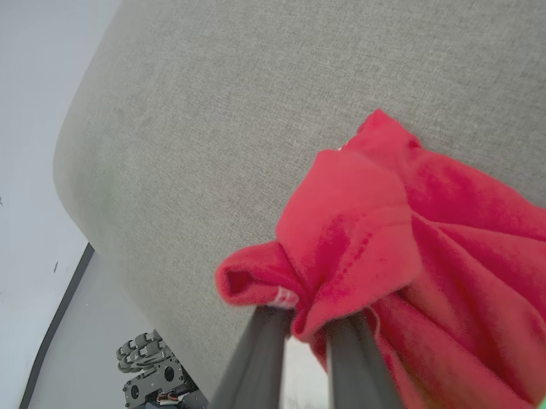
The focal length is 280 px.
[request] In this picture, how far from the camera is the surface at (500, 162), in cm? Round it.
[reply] ~11 centimetres
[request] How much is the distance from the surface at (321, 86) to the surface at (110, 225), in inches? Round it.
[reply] ~10 inches
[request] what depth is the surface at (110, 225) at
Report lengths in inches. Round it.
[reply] ~12 inches
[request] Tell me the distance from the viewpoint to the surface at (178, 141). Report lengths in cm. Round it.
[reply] ~25 centimetres
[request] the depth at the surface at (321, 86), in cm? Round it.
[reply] ~18 centimetres
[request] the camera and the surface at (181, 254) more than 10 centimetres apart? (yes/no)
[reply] Yes
